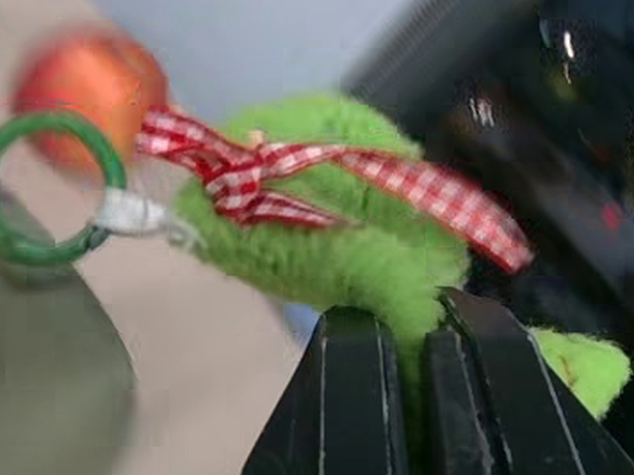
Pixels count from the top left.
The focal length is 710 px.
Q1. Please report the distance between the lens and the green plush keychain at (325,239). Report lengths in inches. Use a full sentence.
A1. The green plush keychain at (325,239) appears at a camera distance of 3.8 in.

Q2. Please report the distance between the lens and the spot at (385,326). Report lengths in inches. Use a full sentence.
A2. The spot at (385,326) appears at a camera distance of 3.2 in.

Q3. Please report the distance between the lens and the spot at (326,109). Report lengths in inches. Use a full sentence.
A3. The spot at (326,109) appears at a camera distance of 4.8 in.

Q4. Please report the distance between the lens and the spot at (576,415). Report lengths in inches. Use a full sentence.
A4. The spot at (576,415) appears at a camera distance of 2.7 in.

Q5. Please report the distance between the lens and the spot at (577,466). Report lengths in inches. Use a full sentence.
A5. The spot at (577,466) appears at a camera distance of 2.4 in.

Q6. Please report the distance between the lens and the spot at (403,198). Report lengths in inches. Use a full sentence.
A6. The spot at (403,198) appears at a camera distance of 4.4 in.

